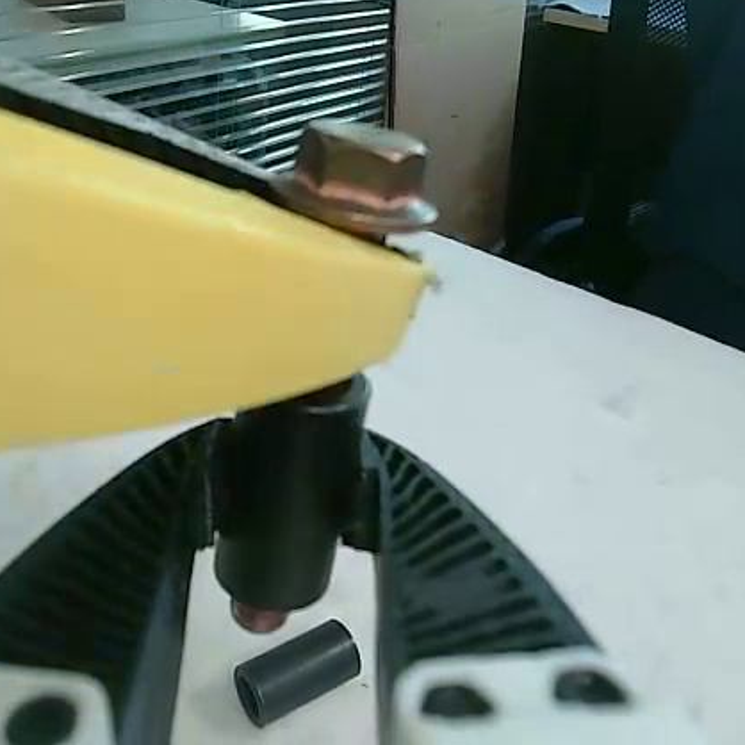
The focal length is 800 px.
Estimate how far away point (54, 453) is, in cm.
32.7
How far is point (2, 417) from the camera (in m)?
0.061
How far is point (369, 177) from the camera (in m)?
0.095
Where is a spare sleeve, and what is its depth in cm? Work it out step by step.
Pixel: (298, 671)
Edge pixels: (239, 701), (356, 643)
Size in the image = √((356 − 239)² + (701 − 643)²) = 131 px
Physical size ≈ 3.8 cm
Depth = focal length × physical size ÷ size in the image = 800 × 3.8 ÷ 131 = 23.2 cm
